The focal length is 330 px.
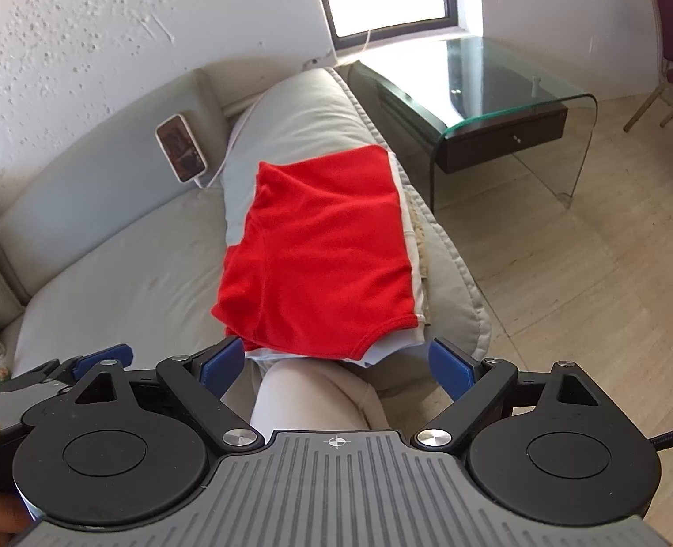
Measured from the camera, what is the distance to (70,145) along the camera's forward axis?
0.671m

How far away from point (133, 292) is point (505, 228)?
993 mm

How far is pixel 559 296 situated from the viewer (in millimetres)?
743

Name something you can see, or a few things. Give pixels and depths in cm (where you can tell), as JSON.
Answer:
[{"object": "glass side table", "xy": [501, 104]}, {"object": "folded red garment", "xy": [320, 258], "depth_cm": 36.1}, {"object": "folded white garment", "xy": [404, 342], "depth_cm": 32.3}, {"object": "phone", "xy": [183, 148], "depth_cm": 68.2}]

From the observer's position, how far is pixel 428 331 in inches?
13.41

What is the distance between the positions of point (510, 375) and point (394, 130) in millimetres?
822

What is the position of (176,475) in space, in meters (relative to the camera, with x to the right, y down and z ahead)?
(-0.028, 0.035, 0.045)

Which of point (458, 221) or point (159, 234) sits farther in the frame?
point (458, 221)

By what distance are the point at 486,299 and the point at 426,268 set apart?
52.8 centimetres

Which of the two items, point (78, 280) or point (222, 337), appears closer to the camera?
point (222, 337)

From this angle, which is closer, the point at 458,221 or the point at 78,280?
the point at 78,280

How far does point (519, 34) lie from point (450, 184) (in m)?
0.621

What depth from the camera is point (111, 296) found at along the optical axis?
1.994 ft

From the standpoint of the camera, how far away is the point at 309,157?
0.523 m

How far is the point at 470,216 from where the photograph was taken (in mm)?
943

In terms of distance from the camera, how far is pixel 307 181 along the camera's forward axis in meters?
0.428

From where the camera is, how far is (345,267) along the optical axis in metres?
0.349

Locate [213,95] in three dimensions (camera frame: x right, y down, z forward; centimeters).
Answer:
(-31.7, -45.6, 71.8)
